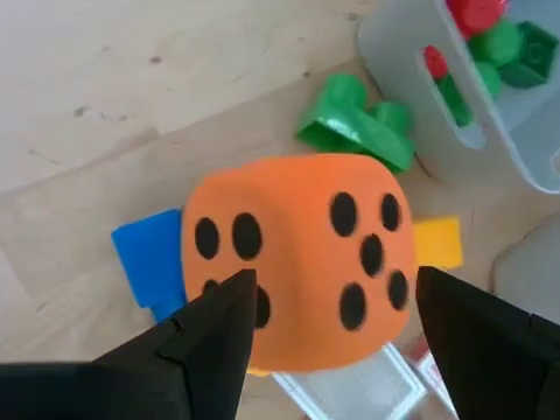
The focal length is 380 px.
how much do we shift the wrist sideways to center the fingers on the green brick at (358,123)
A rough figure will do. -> Right by 2 cm
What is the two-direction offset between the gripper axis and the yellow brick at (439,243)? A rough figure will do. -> Right by 7 cm, then down by 4 cm
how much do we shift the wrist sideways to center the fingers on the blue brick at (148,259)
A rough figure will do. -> Left by 8 cm
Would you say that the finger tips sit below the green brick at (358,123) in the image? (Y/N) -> Y
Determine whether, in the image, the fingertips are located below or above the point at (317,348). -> Above
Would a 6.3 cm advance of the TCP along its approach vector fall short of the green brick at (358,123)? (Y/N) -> Y
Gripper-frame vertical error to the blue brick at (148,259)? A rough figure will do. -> Down by 2 cm
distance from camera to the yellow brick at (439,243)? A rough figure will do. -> Around 22 cm
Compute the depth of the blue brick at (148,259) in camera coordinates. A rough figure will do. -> Around 17 cm
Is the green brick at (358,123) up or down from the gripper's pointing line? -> Up
